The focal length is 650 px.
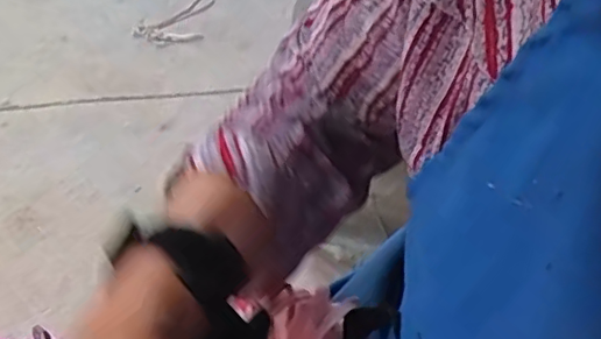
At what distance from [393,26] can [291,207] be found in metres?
0.100

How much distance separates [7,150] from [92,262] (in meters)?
0.374

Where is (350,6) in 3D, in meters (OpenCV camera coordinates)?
(0.024, -0.078, 0.313)

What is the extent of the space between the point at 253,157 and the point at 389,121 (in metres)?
0.077

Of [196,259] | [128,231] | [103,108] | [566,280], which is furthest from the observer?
[103,108]

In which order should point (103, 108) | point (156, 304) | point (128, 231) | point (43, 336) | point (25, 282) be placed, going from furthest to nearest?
point (103, 108) → point (128, 231) → point (25, 282) → point (43, 336) → point (156, 304)

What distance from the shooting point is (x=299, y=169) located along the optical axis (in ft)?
1.083

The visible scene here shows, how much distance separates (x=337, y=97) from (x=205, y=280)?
115mm

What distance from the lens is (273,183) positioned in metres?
0.314

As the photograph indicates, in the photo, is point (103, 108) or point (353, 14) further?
point (103, 108)

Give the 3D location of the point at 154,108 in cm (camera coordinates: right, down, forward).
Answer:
(-30.3, -12.5, 135.1)

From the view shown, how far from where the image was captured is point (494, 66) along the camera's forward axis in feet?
0.810

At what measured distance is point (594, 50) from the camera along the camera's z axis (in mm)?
196

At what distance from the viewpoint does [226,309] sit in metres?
0.292

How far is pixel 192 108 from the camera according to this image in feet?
4.490

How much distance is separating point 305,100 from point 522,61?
0.449 feet

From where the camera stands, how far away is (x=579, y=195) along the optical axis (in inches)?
7.86

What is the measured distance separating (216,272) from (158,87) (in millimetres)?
1174

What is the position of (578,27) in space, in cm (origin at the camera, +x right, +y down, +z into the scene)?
(8.5, -4.3, 20.1)

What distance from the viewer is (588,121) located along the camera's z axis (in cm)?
19.6

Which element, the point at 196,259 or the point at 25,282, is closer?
the point at 196,259

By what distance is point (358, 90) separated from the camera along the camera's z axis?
33.3 cm

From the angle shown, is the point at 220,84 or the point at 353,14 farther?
the point at 220,84
